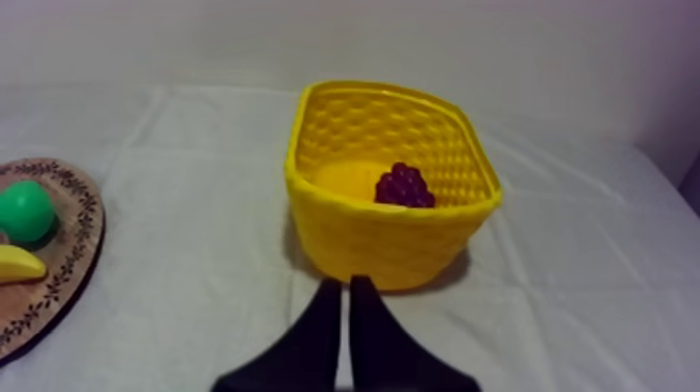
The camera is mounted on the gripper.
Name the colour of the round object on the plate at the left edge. Bright green
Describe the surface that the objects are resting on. A table with a white cloth
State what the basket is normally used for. A basket is normally used for holding or carrying things.
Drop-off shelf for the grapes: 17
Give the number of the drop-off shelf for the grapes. The drop-off shelf for the grapes is number 17.
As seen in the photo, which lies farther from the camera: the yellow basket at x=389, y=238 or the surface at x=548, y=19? The surface at x=548, y=19
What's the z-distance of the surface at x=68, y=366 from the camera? About 9.2 inches
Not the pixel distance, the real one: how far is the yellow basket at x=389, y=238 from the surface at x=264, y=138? About 11.3 inches
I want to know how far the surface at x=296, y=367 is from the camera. About 2.8 inches
